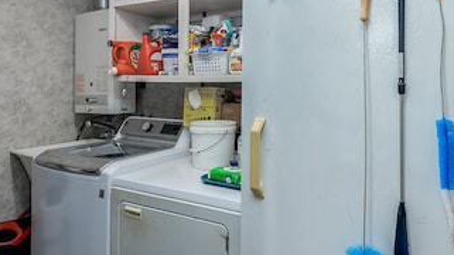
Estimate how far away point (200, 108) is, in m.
1.974
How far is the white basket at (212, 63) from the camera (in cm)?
183.8
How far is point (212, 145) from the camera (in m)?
1.755
